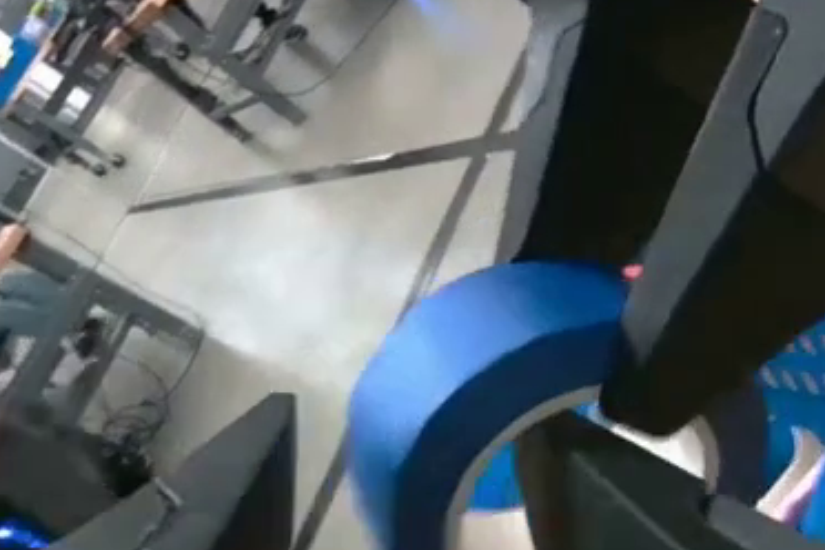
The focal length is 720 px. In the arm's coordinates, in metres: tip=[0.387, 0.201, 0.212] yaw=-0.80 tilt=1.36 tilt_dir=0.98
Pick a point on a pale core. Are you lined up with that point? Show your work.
Pale core: pixel (495, 542)
Going straight down, the gripper lands at: (422, 440)
Gap right in the picture ≈ -0.004 m
Gap up in the picture ≈ -0.004 m
Picture right, in the arm's axes = (cos(yaw), sin(yaw)) = (cos(-0.80), sin(-0.80)) = (0.697, -0.717)
Picture up, in the arm's axes = (-sin(yaw), cos(yaw)) = (0.717, 0.697)
Move = gap right * picture right + gap up * picture up = -0.004 * (0.697, -0.717) + (-0.004) * (0.717, 0.697) = (-0.006, 0.000) m
Target = tip + move = (0.387, 0.201) + (-0.006, 0.000) = (0.381, 0.201) m
Distance to move = sqrt((-0.006)^2 + 0.000^2) = 0.006 m
Lined up (within 0.02 m)? 0.006 < 0.02, so yes
